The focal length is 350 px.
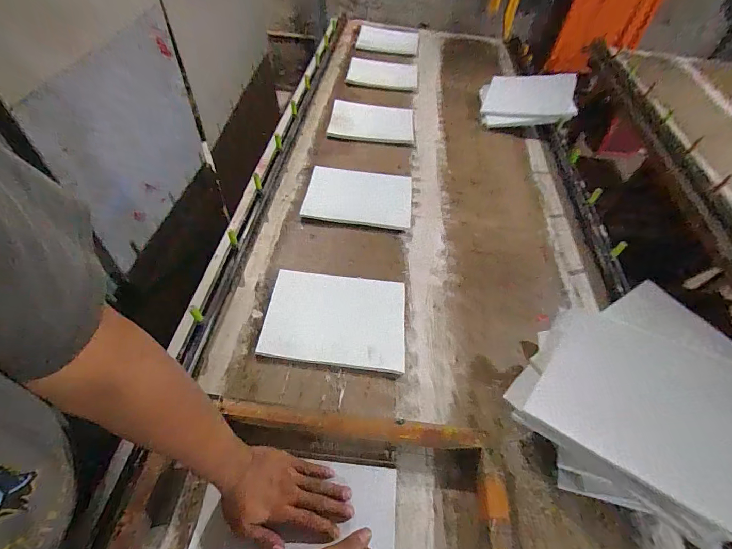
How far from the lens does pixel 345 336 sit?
0.666 metres

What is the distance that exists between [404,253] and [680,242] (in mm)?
1088

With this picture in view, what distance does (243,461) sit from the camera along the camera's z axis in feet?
1.546

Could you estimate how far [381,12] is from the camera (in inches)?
82.99

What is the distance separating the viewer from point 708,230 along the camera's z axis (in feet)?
3.795

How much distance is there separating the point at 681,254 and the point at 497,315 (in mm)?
1002

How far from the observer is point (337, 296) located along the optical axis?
72.4cm

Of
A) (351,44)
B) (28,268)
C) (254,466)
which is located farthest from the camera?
(351,44)

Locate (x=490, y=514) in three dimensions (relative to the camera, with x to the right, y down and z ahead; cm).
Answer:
(16.8, 32.4, 47.8)

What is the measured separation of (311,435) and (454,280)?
0.427m

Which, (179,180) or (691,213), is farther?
(691,213)

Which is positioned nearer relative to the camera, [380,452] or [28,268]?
[28,268]

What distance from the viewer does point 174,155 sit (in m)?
1.022

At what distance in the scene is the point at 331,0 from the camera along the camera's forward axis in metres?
1.805

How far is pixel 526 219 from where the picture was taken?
906mm

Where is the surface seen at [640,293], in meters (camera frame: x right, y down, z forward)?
(0.434, 0.030, 0.559)

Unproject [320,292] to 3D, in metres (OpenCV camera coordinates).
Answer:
(-0.095, 0.037, 0.730)

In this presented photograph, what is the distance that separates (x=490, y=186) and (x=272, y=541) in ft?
2.987

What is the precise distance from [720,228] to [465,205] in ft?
3.007

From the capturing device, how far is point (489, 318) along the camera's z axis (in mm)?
718

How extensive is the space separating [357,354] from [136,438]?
356 millimetres

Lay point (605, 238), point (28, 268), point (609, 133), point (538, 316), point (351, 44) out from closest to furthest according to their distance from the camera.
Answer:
point (28, 268) → point (538, 316) → point (605, 238) → point (351, 44) → point (609, 133)
